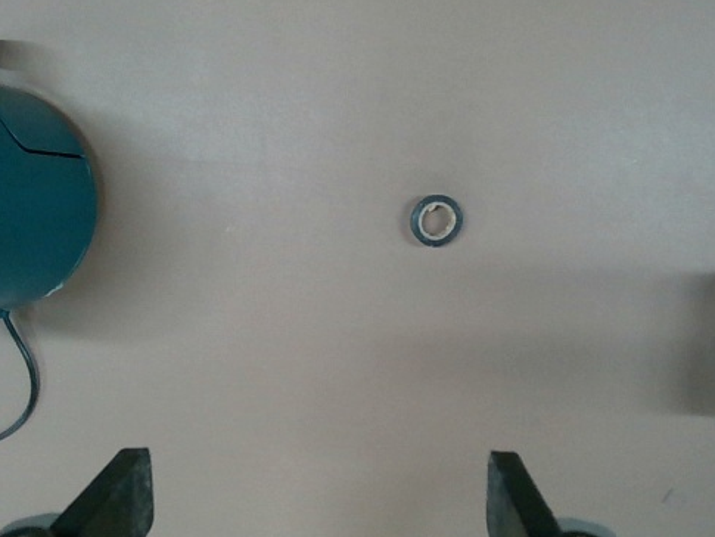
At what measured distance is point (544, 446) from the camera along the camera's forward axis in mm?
630

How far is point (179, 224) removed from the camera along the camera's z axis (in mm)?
605

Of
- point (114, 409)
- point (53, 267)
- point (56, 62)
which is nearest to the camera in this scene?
point (53, 267)

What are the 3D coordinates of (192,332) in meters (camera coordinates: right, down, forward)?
(-0.179, 0.070, 0.618)

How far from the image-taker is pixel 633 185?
1.956ft

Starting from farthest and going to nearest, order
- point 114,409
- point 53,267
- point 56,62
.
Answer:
point 114,409, point 56,62, point 53,267

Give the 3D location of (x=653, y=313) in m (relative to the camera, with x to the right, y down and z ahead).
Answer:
(0.318, 0.048, 0.611)

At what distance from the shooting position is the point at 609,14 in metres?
0.576

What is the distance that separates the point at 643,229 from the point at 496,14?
271mm

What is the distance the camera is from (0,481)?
0.642 m

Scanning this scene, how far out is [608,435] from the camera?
62.8 centimetres

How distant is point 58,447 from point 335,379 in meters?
0.323

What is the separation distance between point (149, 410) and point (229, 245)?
8.11 inches

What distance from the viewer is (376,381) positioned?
62.2cm

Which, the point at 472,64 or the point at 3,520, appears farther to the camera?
the point at 3,520

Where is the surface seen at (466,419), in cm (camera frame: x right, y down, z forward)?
(12.0, 16.6, 62.7)

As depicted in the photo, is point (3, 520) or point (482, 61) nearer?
point (482, 61)

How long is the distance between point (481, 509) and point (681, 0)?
0.577 metres

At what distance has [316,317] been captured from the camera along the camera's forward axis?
0.615 meters

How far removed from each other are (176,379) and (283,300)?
14.9cm

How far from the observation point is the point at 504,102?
587mm

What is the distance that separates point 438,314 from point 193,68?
1.187 ft
